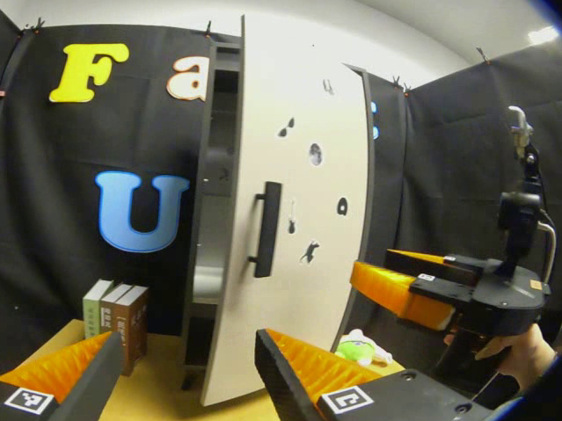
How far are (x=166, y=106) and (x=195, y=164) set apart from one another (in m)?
0.287

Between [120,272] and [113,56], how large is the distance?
99.6 centimetres

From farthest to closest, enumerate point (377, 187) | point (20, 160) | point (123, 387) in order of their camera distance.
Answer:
1. point (377, 187)
2. point (20, 160)
3. point (123, 387)

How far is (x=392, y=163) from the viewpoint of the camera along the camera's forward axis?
1300 mm

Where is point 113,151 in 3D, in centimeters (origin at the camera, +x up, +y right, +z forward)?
(24.6, -58.7, 85.7)

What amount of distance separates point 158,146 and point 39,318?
0.935 meters

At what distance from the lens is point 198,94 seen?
3.283 feet

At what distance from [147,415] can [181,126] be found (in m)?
1.062

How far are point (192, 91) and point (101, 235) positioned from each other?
73.4cm

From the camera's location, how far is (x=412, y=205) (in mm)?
1316

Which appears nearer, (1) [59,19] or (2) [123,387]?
(2) [123,387]

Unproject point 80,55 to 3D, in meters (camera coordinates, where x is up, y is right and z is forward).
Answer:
(0.733, -0.742, 0.755)

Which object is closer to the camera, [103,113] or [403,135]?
[103,113]

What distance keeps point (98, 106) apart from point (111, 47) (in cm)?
32.6

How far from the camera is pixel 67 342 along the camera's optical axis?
589 mm

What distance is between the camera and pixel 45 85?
694 millimetres

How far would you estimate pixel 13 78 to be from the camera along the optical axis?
60.4 cm

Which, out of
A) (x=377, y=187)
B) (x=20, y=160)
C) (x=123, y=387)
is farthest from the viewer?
(x=377, y=187)

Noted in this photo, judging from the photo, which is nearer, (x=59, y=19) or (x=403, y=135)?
(x=59, y=19)

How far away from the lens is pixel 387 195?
1.292 m

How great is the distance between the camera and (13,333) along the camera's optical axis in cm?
64.6

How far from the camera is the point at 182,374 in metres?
0.618

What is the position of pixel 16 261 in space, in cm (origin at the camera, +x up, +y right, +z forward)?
(-23.6, -93.9, 67.3)
